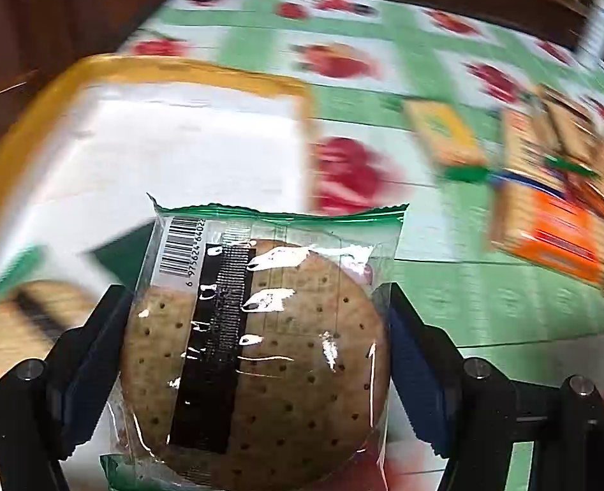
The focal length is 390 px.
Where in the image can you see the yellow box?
(168,74)

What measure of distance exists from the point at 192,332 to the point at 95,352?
0.027m

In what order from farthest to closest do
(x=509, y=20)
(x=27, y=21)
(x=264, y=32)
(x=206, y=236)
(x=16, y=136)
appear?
(x=509, y=20)
(x=27, y=21)
(x=264, y=32)
(x=16, y=136)
(x=206, y=236)

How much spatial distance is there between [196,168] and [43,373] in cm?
20.6

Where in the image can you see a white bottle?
(597,21)

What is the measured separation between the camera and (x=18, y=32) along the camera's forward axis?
3.039ft

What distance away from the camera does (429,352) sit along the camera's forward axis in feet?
0.298

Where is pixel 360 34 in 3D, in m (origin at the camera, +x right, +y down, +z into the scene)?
(0.079, -0.257, 0.436)

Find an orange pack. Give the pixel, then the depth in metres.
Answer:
(552, 238), 0.228 metres

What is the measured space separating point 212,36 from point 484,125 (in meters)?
0.313

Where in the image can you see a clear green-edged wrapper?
(260, 359)

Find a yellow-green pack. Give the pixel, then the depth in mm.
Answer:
(445,131), 289 mm

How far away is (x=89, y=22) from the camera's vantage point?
42.01 inches

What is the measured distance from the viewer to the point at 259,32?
411mm

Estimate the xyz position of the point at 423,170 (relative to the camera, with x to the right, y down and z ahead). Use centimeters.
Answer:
(9.4, -5.4, 28.7)

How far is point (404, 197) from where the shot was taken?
26.7 cm

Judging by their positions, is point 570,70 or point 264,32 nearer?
point 264,32

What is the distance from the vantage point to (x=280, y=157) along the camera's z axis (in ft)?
0.898

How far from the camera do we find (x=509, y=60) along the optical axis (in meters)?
0.457

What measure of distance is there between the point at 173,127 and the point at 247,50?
6.28 inches

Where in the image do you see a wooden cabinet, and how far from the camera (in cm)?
(29, 21), 93.0 cm

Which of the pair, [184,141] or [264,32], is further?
[264,32]

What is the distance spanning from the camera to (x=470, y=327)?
0.688 ft
